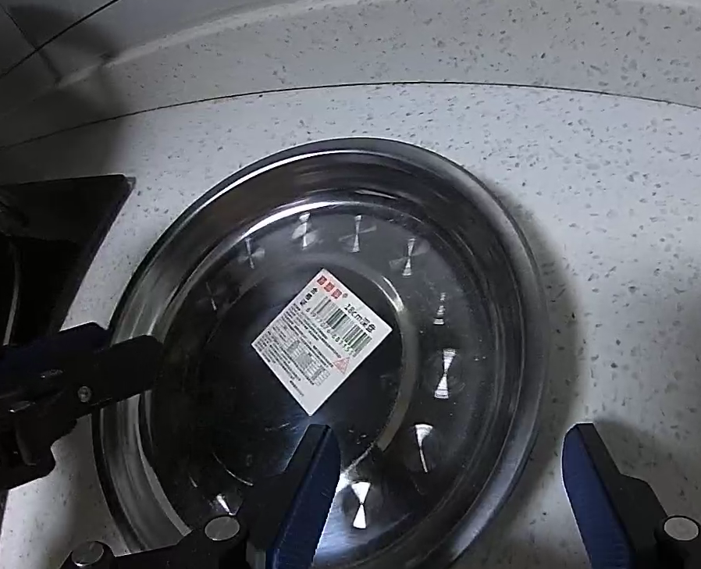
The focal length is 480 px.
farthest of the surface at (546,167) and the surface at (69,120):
the surface at (69,120)
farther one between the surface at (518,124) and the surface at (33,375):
the surface at (518,124)
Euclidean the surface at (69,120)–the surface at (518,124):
40.6 cm
